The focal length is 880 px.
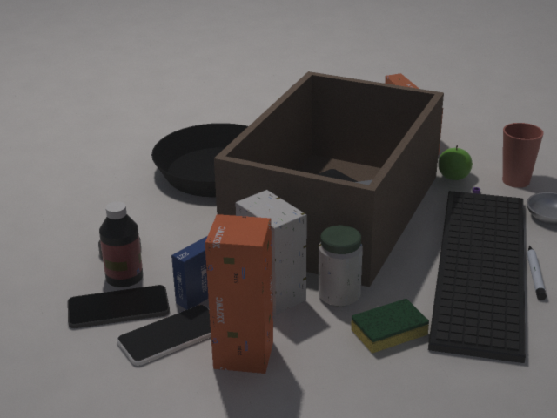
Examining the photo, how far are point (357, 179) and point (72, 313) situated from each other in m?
0.601

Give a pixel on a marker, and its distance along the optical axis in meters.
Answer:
[536,274], 1.349 meters

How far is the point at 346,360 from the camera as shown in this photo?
47.43 inches

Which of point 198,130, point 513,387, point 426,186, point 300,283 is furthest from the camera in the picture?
point 198,130

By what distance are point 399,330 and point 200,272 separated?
302 mm

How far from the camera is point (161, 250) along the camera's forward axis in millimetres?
1445

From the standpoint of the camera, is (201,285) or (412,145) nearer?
(201,285)

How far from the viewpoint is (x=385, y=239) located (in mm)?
1384

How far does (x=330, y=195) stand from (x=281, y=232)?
0.376 feet

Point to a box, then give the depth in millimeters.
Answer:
(240, 293), 1120 millimeters

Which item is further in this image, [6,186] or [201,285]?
[6,186]

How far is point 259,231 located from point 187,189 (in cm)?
50.4

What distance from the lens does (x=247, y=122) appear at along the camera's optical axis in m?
1.860

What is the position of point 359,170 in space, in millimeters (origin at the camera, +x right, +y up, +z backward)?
(152, 73, -1666)

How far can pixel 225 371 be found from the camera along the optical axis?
3.902 ft

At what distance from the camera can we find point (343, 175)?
1632 mm

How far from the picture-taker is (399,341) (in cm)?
122.8

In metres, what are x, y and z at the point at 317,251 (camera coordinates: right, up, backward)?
(0.060, -0.065, -1.359)

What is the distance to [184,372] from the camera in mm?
1189
